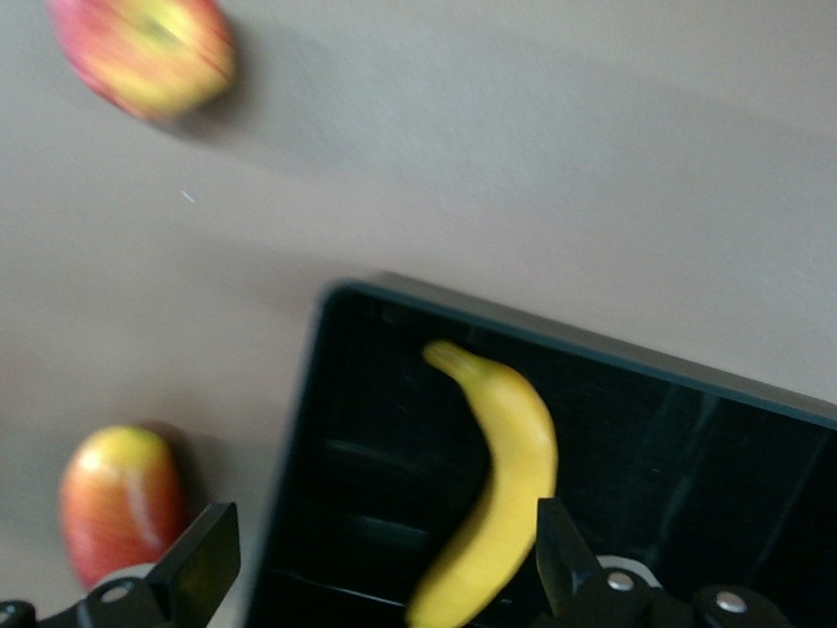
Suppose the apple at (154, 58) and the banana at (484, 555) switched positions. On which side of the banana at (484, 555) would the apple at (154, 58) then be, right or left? Right.
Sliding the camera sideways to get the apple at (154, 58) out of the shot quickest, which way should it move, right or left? Right.
